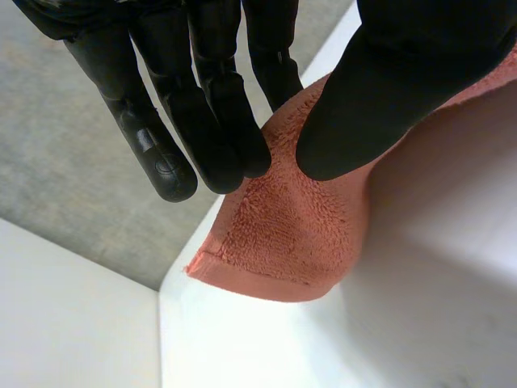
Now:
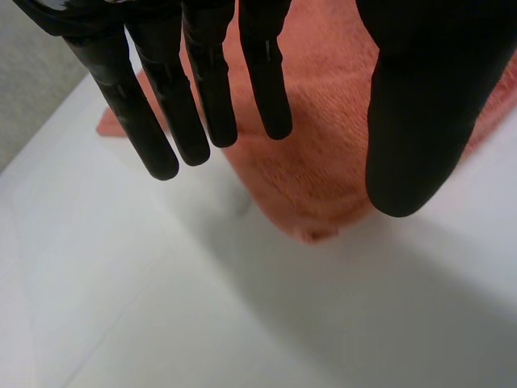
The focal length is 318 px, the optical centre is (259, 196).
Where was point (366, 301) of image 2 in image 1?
out of view
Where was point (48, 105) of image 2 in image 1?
[202, 208]
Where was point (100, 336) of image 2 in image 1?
out of view
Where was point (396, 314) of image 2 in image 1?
out of view
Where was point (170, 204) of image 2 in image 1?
[338, 360]
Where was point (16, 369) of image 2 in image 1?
out of view
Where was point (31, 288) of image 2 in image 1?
out of view
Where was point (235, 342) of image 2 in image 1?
out of view
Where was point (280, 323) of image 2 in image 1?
out of view
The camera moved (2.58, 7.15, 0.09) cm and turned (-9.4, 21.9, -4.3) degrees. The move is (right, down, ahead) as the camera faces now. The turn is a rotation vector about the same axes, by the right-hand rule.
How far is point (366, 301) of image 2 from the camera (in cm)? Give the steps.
In image 1: out of view, so can't triangulate
Depth ≈ 13.8 cm
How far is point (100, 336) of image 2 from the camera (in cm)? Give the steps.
In image 1: out of view, so can't triangulate
Depth ≈ 21.5 cm
